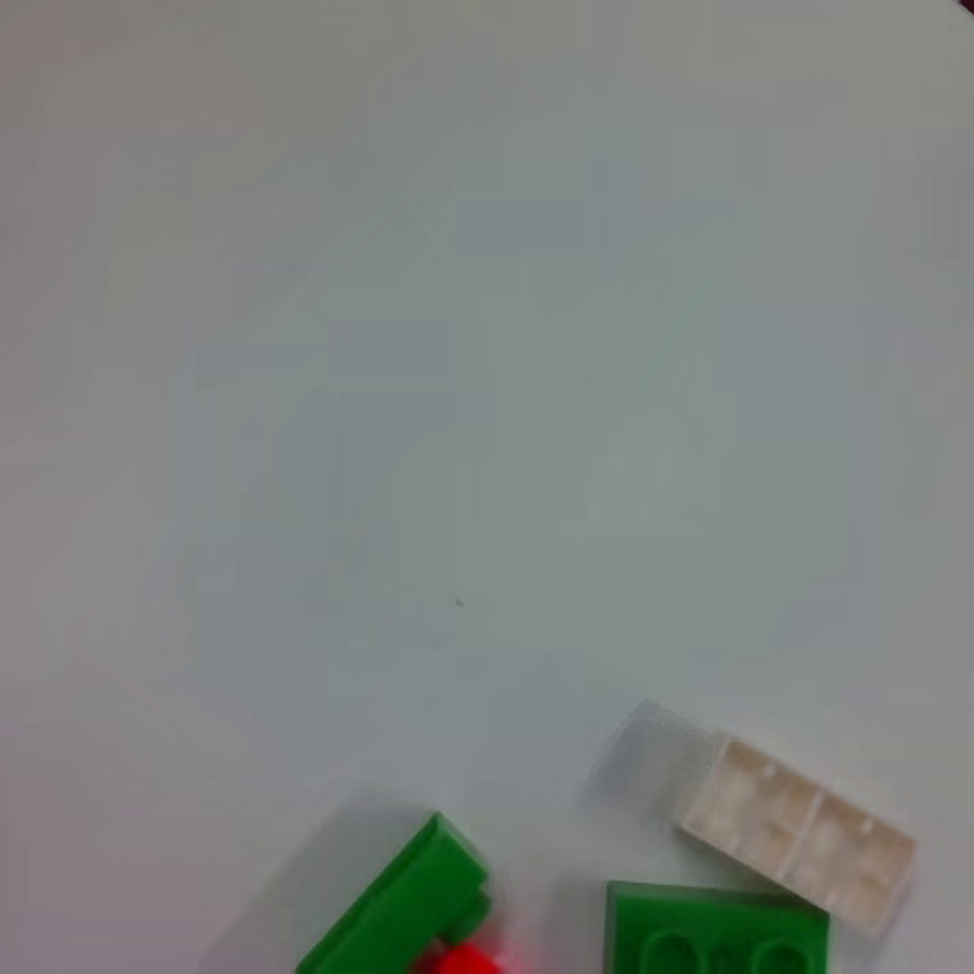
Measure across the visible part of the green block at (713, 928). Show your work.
Physical span ≈ 3.1 cm
Edge pixels: (607, 928), (826, 928)
Span in pixels = 826 - 607 = 219 px
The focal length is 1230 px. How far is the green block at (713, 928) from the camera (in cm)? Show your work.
Depth = focal length * physical span / span in pixels = 1230 * 3.1 / 219 = 17.4 cm
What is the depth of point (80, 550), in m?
0.194
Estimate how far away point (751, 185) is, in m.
0.201
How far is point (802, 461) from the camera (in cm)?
19.7
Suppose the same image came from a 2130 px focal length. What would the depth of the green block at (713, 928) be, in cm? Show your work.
Depth = focal length * physical span / span in pixels = 2130 * 3.1 / 219 = 30.2 cm
